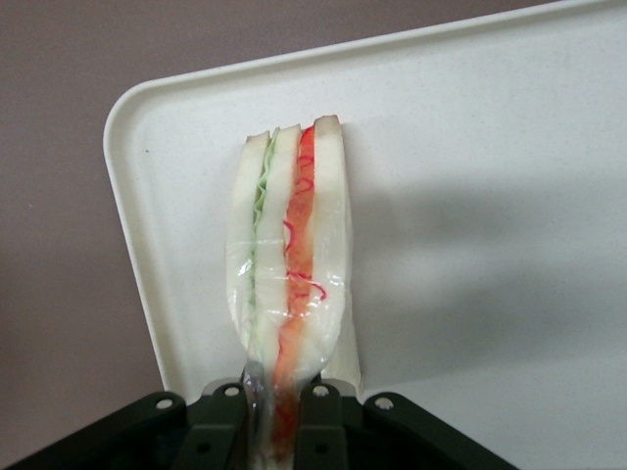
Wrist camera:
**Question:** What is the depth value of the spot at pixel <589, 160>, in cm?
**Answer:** about 18.5 centimetres

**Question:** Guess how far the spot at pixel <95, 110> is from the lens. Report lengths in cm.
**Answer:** about 20.7 centimetres

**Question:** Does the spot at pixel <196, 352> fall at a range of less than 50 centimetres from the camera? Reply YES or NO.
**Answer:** YES

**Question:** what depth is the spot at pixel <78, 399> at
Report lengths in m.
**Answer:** about 0.251 metres

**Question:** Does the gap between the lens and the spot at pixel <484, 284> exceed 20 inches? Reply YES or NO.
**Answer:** NO

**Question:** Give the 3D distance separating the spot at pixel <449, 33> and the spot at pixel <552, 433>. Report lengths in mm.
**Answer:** about 223 millimetres

